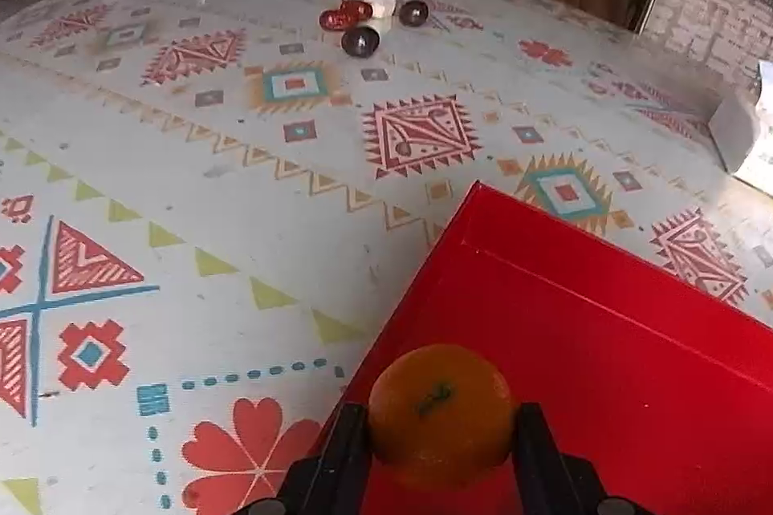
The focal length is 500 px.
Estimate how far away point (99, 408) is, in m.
0.141
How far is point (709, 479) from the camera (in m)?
0.174
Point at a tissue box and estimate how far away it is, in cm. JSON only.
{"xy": [758, 147], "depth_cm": 31.9}
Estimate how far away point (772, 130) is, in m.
0.311
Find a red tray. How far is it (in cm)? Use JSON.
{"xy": [701, 415], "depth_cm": 19.3}
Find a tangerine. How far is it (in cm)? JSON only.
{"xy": [442, 411], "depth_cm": 10.4}
